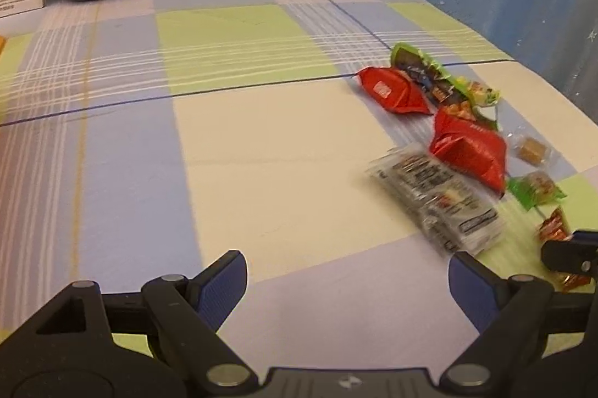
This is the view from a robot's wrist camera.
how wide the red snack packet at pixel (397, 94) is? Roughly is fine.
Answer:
31 mm
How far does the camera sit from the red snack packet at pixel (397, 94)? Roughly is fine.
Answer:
314 mm
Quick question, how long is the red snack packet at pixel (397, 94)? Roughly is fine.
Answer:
52 mm
